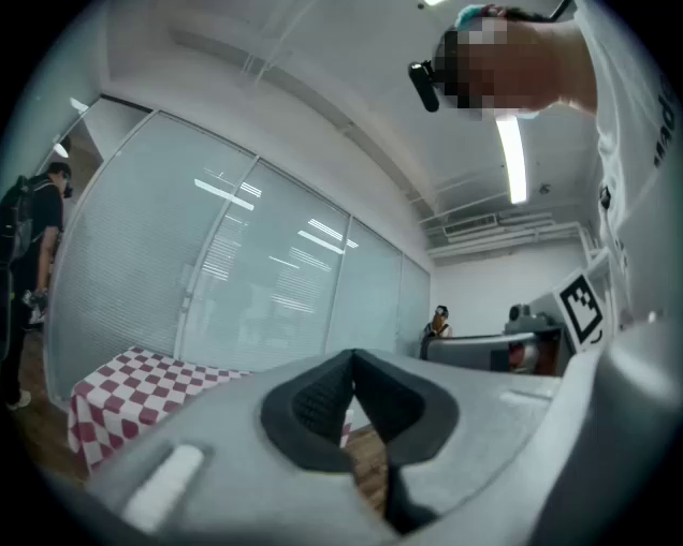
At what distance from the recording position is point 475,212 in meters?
2.467

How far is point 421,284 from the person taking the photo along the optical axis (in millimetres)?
2802

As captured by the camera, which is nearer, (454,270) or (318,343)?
(318,343)

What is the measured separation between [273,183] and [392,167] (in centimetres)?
202.2

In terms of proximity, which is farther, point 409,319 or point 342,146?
point 409,319

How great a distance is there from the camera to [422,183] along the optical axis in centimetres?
221.9

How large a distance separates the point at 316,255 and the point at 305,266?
15.4 centimetres

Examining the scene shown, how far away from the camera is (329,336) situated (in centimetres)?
145.4

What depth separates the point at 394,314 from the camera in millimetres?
2147

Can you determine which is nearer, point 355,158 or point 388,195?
point 355,158

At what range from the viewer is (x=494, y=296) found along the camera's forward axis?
2.264 m

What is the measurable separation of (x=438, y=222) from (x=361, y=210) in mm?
2139

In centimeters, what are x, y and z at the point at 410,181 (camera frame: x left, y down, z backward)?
(-110.1, -146.4, -225.7)

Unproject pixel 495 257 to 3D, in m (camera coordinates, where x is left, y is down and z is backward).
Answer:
(-3.012, -0.289, -2.425)

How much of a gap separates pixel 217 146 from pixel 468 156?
116.18 inches

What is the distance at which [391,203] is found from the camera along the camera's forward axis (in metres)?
2.404

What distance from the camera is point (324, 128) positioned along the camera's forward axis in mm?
1666

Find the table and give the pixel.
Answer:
(137, 383)
